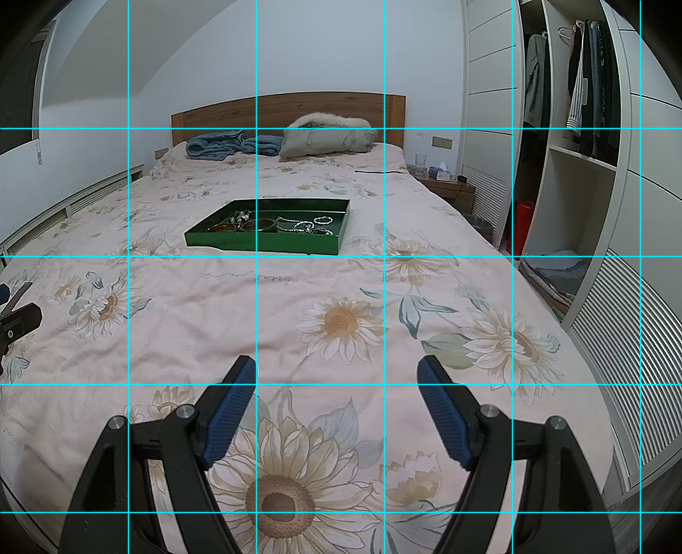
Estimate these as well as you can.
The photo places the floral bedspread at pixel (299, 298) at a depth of 31.9 cm.
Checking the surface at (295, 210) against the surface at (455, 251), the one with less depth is the surface at (455, 251).
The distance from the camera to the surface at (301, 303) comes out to 31.1 cm.
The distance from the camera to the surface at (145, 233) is 51.9 cm.
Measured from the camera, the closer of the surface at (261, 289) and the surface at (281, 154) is the surface at (261, 289).
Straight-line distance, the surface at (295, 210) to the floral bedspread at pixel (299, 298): 34.8 cm.
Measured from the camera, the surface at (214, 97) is 148.2 cm away.
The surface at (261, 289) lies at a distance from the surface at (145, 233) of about 44.5 cm.
